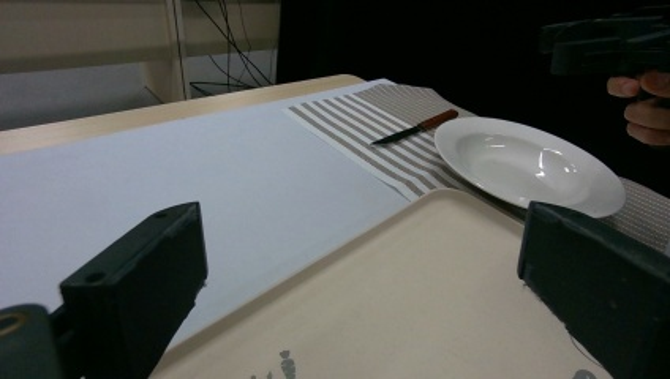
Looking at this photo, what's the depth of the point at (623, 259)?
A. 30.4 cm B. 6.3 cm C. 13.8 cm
B. 6.3 cm
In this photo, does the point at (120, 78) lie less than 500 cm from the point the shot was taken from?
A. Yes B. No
A. Yes
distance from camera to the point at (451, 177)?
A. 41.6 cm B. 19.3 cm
A. 41.6 cm
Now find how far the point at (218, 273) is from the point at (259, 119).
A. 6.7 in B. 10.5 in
B. 10.5 in
